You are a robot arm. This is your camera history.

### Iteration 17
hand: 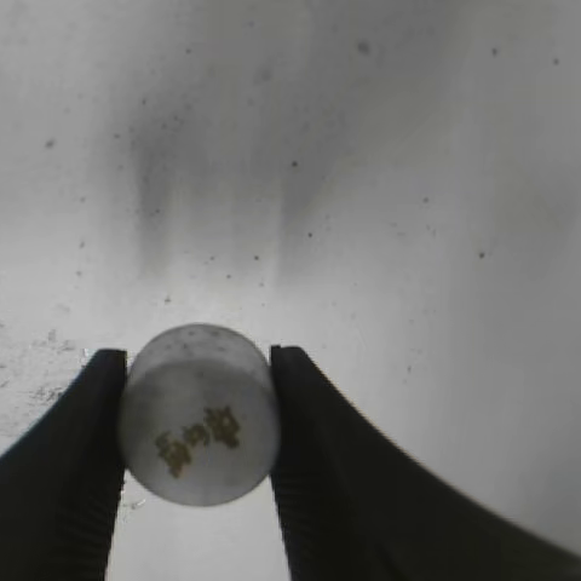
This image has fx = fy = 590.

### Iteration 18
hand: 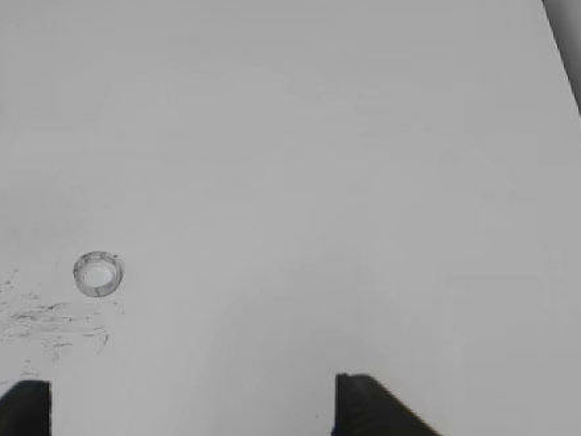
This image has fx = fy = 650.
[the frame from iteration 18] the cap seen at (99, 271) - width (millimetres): 34
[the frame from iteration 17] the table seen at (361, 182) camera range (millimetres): 139
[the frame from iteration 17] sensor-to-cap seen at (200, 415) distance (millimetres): 99
